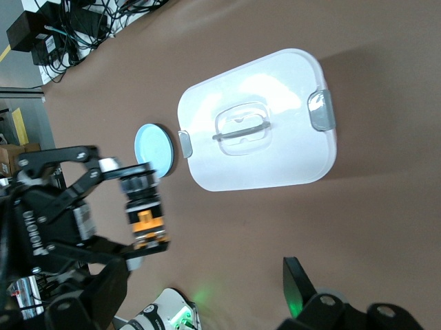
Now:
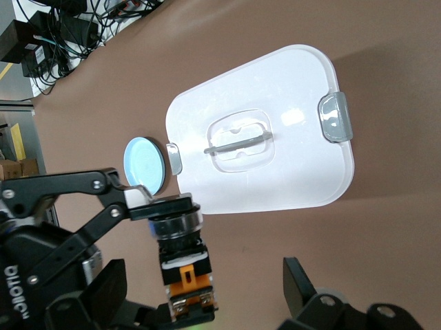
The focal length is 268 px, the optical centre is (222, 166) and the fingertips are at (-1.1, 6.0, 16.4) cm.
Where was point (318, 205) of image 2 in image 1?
[305, 182]
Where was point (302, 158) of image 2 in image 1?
[294, 143]
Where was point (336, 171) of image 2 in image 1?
[321, 154]
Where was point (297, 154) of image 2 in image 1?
[290, 140]
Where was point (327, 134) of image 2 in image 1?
[315, 124]
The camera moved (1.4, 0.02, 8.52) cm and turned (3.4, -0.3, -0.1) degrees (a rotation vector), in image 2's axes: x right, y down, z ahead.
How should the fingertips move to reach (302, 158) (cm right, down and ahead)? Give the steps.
In image 1: (294, 143)
Lens distortion: small
With the camera's turn undone = (294, 143) rotated by (-3.4, 0.3, 0.1) degrees = (295, 159)
Disparity in x = 295 - 302 = -7 px, too small to triangulate
Depth ≈ 38.8 cm
Right of the camera = (x - centre x) · depth / focal length = (302 - 222) · 38.8 / 268 = 11.6 cm
Down from the camera = (y - centre y) · depth / focal length = (158 - 166) · 38.8 / 268 = -1.2 cm
Offset = (right, down, depth) - fingertips = (11.6, -1.2, 38.8) - (-1.1, 6.0, 16.4) = (12.7, -7.2, 22.4) cm
Would the fingertips close on that exact spot? no
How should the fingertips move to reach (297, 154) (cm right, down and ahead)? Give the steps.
In image 1: (290, 140)
Lens distortion: small
With the camera's turn undone = (290, 140) rotated by (-3.4, 0.3, 0.1) degrees = (291, 156)
Disparity in x = 291 - 297 = -6 px, too small to triangulate
Depth ≈ 39.2 cm
Right of the camera = (x - centre x) · depth / focal length = (297 - 222) · 39.2 / 268 = 11.0 cm
Down from the camera = (y - centre y) · depth / focal length = (154 - 166) · 39.2 / 268 = -1.8 cm
Offset = (right, down, depth) - fingertips = (11.0, -1.8, 39.2) - (-1.1, 6.0, 16.4) = (12.1, -7.8, 22.8) cm
Would the fingertips close on that exact spot? no
